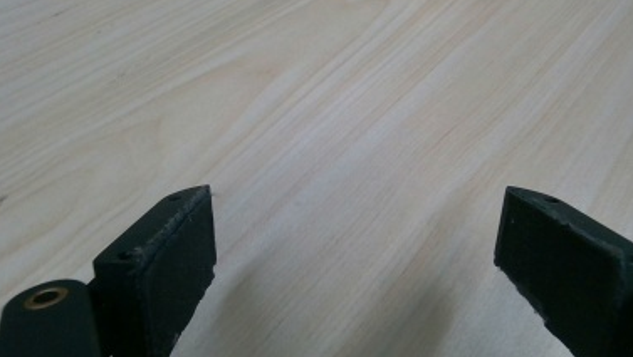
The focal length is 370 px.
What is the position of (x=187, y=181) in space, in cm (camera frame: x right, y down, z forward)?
(-4.8, 0.1, 13.5)

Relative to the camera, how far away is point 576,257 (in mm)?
69

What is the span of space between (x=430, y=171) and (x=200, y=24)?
13.1cm

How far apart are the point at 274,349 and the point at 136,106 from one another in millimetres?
112

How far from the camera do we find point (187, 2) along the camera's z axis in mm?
189

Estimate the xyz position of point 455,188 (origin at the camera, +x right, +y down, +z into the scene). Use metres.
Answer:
(0.052, 0.004, 0.135)

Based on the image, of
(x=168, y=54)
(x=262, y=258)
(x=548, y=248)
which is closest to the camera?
(x=548, y=248)

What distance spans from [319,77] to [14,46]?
142mm

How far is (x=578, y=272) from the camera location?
2.71 inches

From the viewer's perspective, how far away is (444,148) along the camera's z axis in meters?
0.144

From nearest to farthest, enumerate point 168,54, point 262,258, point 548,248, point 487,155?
point 548,248, point 262,258, point 487,155, point 168,54

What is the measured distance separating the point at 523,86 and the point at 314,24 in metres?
0.102

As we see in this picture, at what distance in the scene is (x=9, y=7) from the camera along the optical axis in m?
0.184

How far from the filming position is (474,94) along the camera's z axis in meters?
0.159

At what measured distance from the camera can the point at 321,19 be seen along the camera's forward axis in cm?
18.4

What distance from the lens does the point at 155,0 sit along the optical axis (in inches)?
7.46

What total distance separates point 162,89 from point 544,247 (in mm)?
151

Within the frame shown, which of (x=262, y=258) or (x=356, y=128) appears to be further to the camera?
(x=356, y=128)

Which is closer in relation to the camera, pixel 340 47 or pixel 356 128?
pixel 356 128

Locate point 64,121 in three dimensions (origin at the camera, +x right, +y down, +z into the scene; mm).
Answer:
(-102, -23, 149)

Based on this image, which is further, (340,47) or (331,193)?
(340,47)

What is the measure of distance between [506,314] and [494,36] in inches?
5.35

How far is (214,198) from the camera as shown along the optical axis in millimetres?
132
